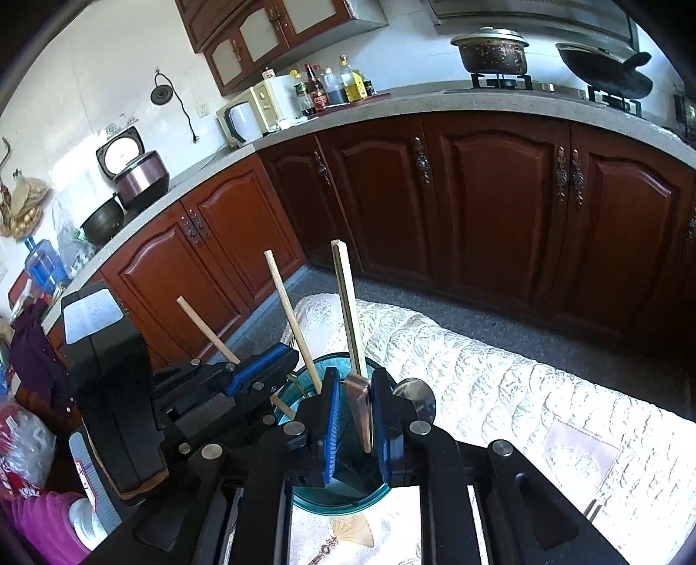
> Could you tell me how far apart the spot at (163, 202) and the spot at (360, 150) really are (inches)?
approximately 29 in
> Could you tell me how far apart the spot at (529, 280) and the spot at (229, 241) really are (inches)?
approximately 46 in
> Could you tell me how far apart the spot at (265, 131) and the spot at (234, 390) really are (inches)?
approximately 54 in
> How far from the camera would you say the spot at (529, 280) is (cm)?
approximately 72 cm
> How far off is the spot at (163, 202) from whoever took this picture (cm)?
approximately 78 cm
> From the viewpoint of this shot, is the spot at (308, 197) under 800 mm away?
nope
